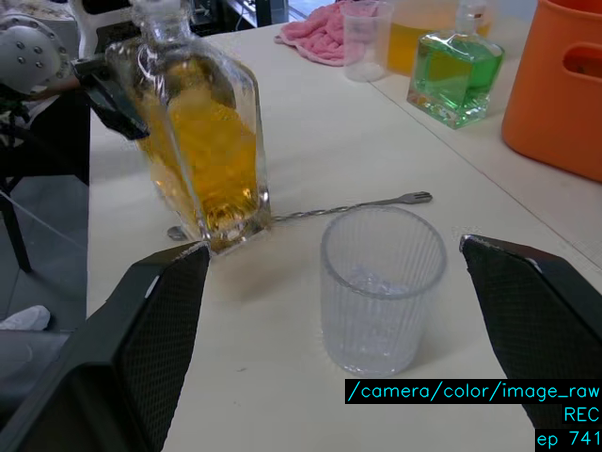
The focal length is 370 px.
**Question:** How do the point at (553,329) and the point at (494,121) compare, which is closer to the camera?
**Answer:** the point at (553,329)

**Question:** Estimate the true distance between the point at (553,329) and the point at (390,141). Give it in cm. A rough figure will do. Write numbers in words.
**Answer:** forty centimetres

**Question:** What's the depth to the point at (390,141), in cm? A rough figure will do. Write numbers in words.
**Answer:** forty-four centimetres

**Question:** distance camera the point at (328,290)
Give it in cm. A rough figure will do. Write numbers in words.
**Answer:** twenty centimetres

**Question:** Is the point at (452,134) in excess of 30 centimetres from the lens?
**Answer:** yes

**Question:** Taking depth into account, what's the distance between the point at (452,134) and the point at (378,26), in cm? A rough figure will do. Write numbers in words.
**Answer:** nineteen centimetres

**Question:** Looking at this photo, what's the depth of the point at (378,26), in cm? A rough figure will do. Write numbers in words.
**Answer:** fifty centimetres

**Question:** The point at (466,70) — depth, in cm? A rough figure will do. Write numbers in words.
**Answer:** forty-one centimetres

